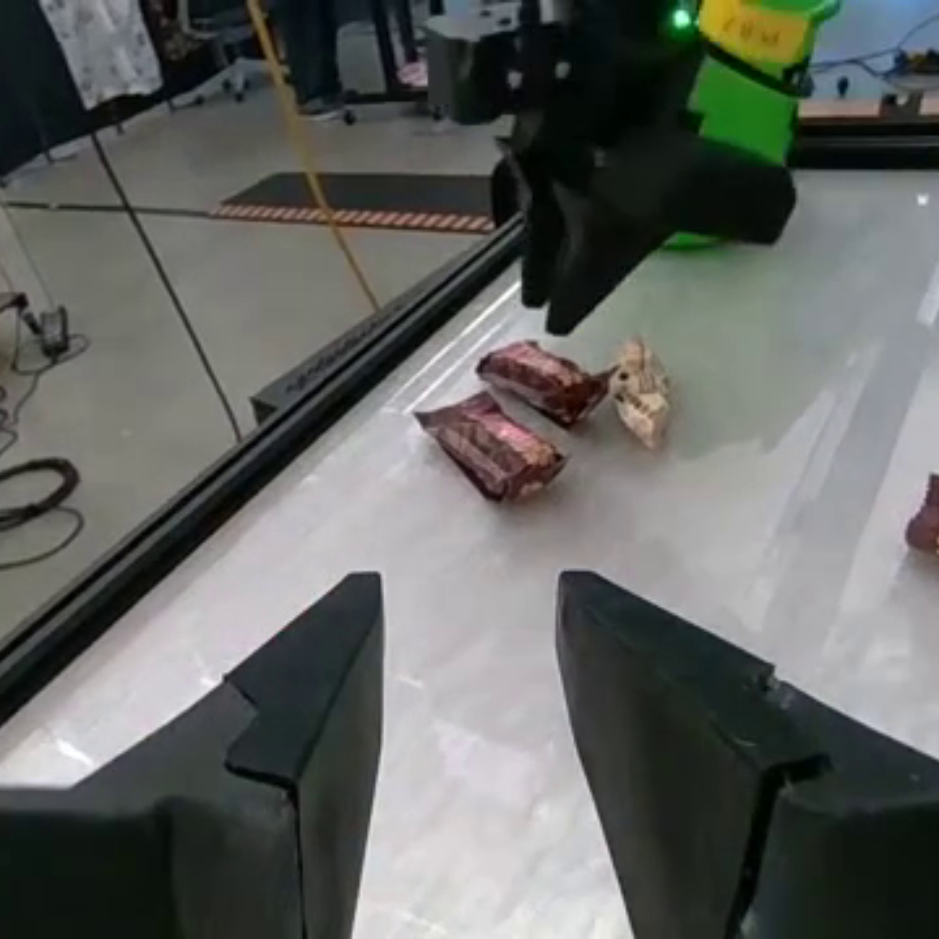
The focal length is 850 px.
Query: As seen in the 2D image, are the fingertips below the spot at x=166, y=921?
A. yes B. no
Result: B
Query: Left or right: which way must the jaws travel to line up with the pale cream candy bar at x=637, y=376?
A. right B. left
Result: A
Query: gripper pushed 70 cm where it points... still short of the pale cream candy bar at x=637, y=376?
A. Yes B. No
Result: B
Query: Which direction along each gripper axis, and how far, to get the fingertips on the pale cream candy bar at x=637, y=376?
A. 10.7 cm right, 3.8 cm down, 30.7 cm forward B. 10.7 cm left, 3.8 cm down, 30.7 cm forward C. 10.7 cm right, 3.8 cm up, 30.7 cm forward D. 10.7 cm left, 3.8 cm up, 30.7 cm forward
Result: A
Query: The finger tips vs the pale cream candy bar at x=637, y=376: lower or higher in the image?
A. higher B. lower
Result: B
